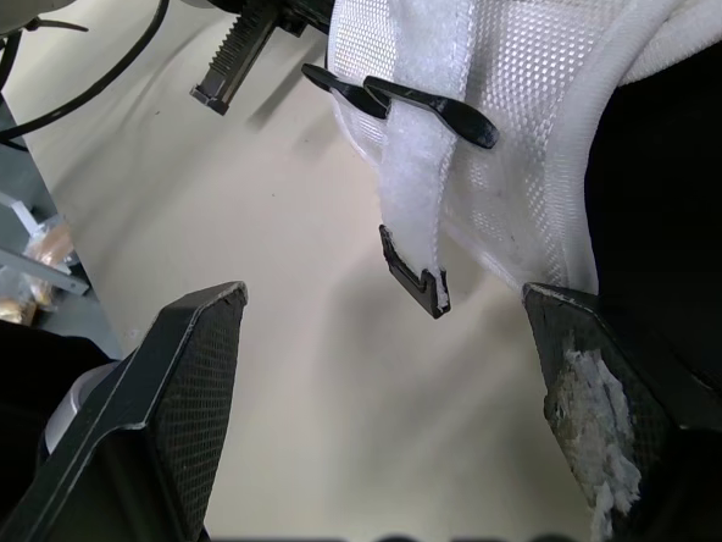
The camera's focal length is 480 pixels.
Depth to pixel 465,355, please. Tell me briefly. The z-distance from the camera to pixel 465,355 is 125 mm.
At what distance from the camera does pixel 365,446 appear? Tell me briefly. Measured from the camera, pixel 365,446 is 129 mm away.
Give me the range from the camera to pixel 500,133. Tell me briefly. The distance between the lens and pixel 500,133 is 83 mm.
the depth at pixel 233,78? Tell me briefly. In camera coordinates, pixel 233,78 has a depth of 175 mm.
